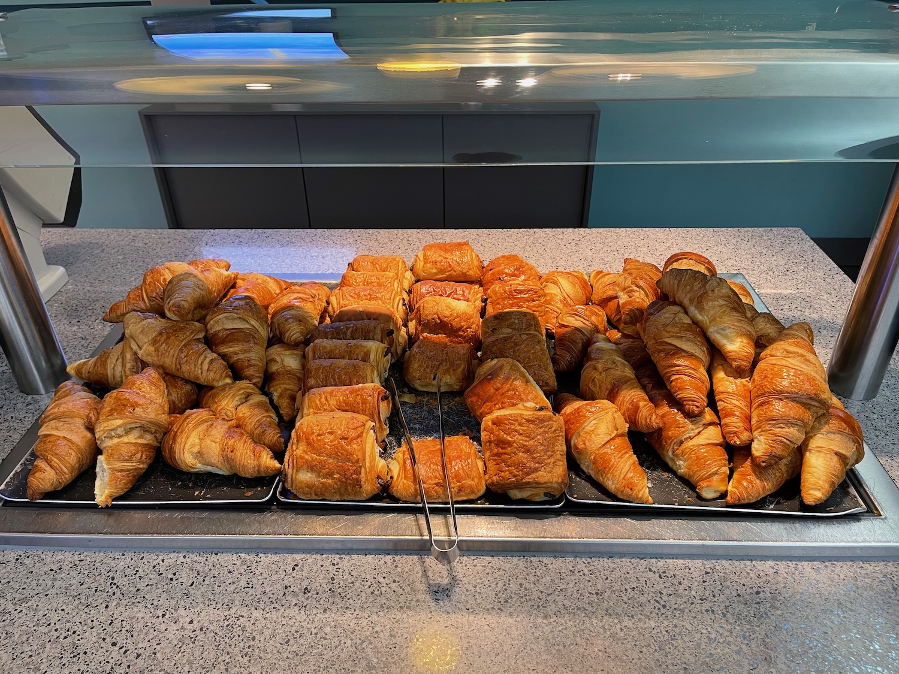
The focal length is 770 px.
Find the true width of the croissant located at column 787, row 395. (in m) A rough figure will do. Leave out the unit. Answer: 0.08
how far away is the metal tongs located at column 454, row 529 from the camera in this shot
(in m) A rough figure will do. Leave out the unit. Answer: 0.74
